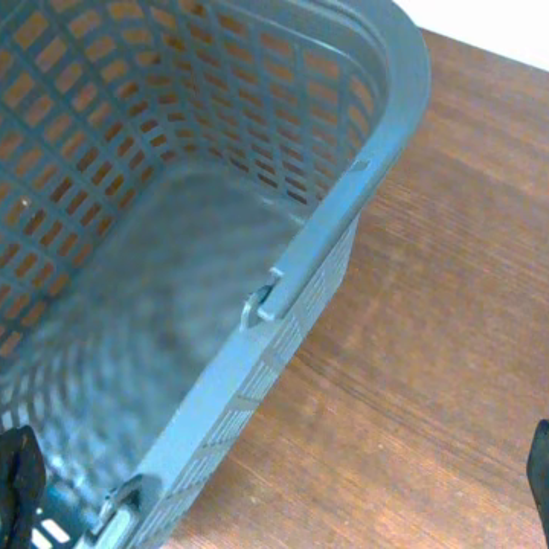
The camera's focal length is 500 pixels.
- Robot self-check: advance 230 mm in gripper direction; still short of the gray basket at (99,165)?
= yes
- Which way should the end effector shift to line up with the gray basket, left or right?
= left
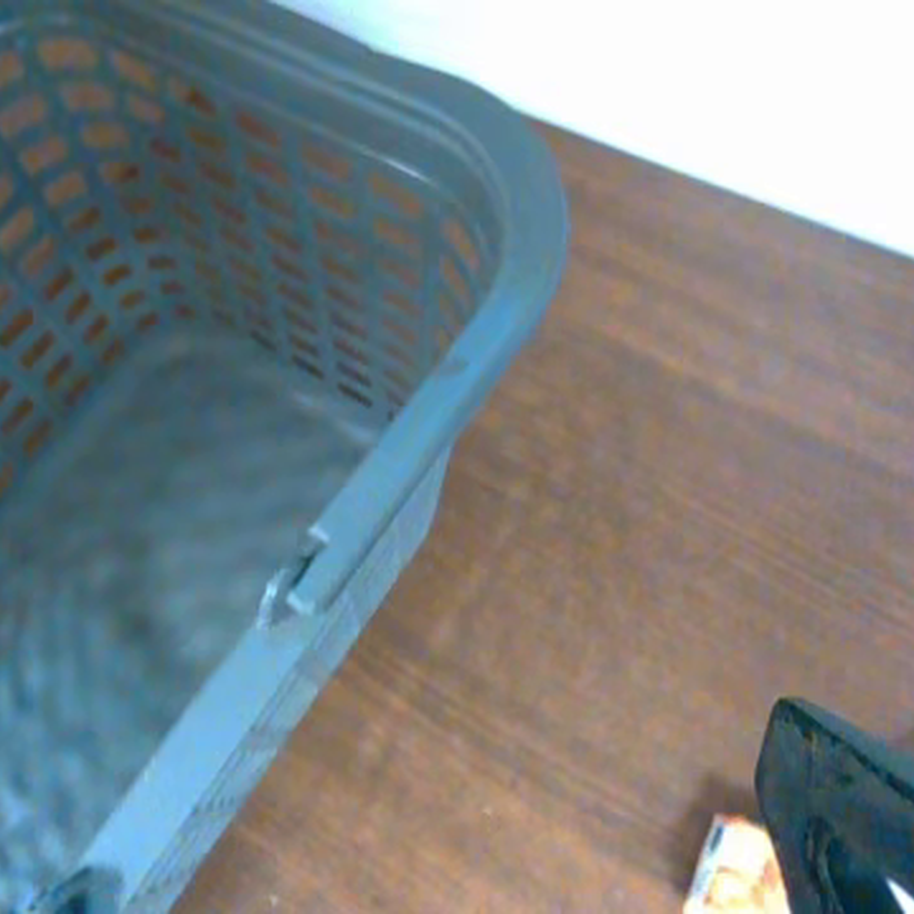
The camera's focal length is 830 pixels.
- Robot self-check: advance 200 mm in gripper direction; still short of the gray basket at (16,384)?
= yes
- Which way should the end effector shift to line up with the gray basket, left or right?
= left
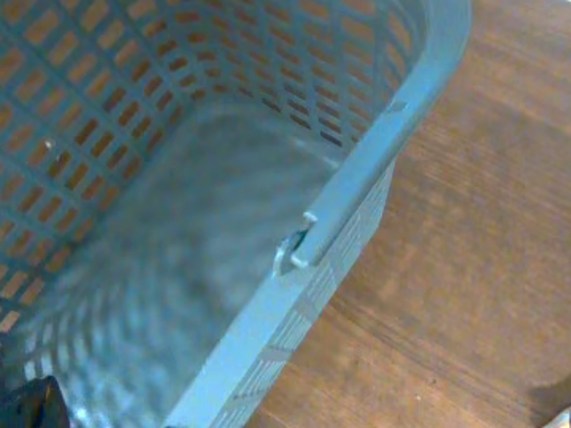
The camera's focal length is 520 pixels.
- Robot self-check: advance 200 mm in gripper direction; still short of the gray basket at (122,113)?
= yes
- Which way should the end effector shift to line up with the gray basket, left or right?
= left
